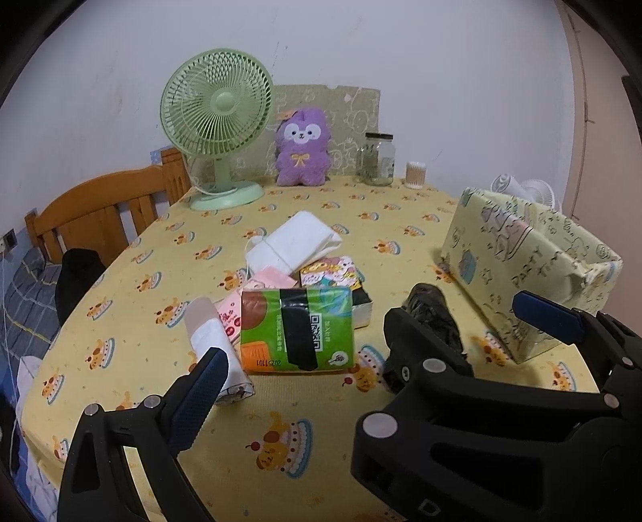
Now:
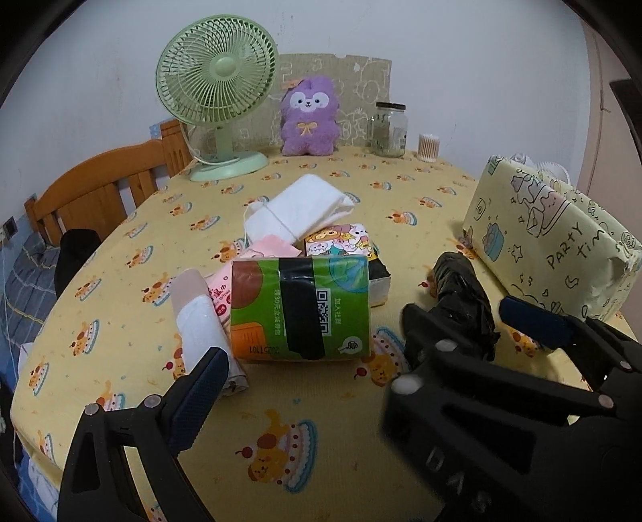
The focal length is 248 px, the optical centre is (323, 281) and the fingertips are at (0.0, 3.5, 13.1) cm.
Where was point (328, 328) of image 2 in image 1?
[320, 345]
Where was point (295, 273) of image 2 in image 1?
[293, 301]
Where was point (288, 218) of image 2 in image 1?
[285, 252]
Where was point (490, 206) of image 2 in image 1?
[464, 235]
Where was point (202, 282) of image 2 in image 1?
[213, 307]
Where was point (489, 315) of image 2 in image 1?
[458, 339]
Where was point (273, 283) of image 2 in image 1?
[275, 310]
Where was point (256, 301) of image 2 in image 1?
[261, 324]
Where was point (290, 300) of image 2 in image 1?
[289, 323]
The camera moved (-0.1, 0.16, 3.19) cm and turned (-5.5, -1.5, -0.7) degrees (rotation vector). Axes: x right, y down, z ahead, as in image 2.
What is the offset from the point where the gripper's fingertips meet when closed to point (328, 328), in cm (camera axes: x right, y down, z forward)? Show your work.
In image 1: (320, 345)
Lens distortion: small
Corrected for the turn = (320, 345) rotated by (5.5, 1.5, 0.7) degrees = (326, 320)
Parallax in y = 320 - 328 = -8 px, too small to triangulate
Estimated depth ≈ 11.9 cm
Right of the camera = (x - centre x) * depth / focal length = (328 - 323) * 11.9 / 248 = 0.2 cm
Down from the camera = (y - centre y) * depth / focal length = (328 - 281) * 11.9 / 248 = 2.3 cm
Offset = (right, down, depth) - fingertips = (0.2, 2.3, 11.9) - (0.0, 3.5, 13.1) = (0.2, -1.2, -1.2) cm
If I closed now, would that point be between the fingertips? maybe
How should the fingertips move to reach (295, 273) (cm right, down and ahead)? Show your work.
In image 1: (293, 301)
Lens distortion: small
Corrected for the turn = (293, 301) rotated by (5.5, 1.5, 0.7) degrees = (300, 277)
Parallax in x = 300 - 295 = 5 px, too small to triangulate
Estimated depth ≈ 12.3 cm
Right of the camera = (x - centre x) * depth / focal length = (295 - 323) * 12.3 / 248 = -1.4 cm
Down from the camera = (y - centre y) * depth / focal length = (273 - 281) * 12.3 / 248 = -0.4 cm
Offset = (right, down, depth) - fingertips = (-1.4, -0.4, 12.3) - (0.0, 3.5, 13.1) = (-1.4, -3.9, -0.8) cm
If I closed now, would that point be between the fingertips? no
